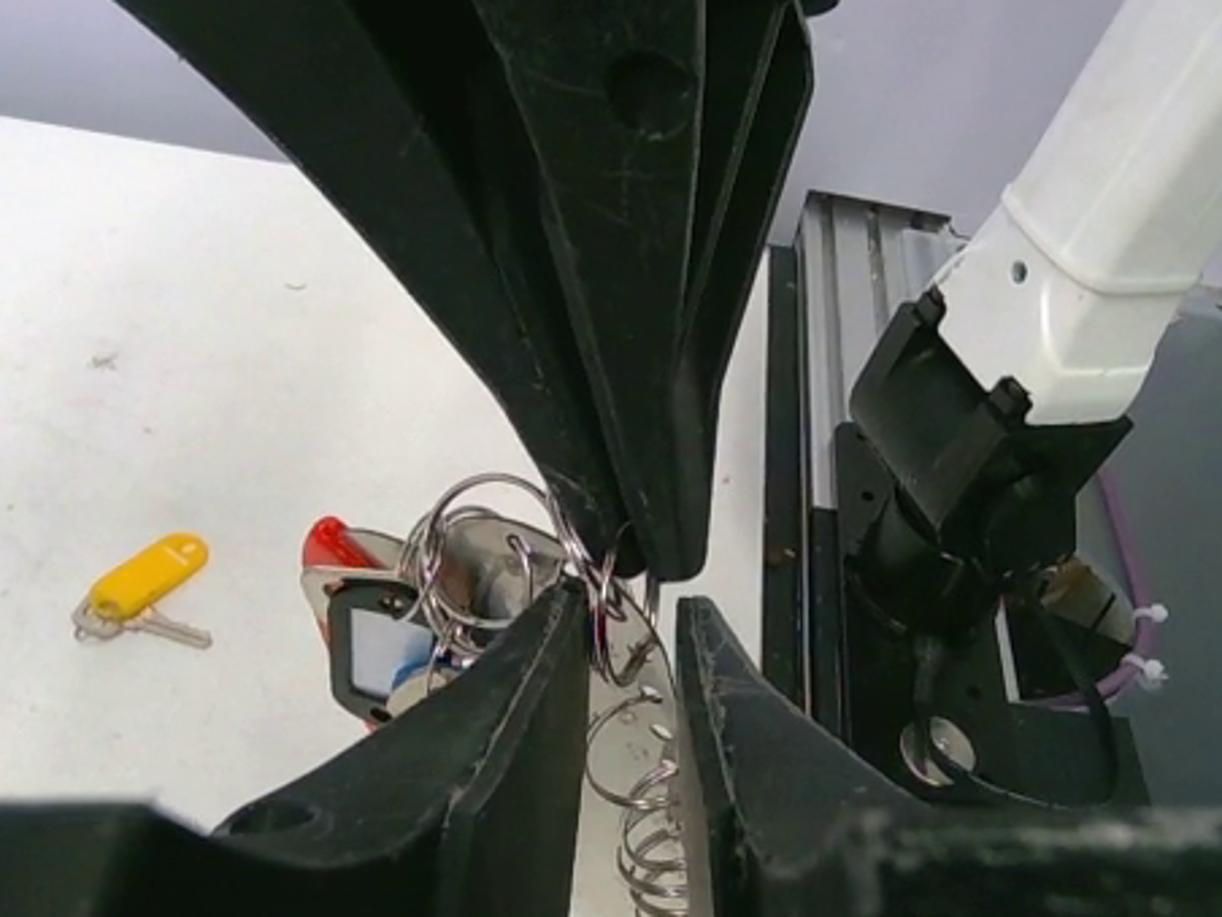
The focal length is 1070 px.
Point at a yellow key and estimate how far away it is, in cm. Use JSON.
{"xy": [131, 588], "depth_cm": 41.1}
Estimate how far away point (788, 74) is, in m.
0.14
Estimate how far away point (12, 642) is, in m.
0.40
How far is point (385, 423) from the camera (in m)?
0.50
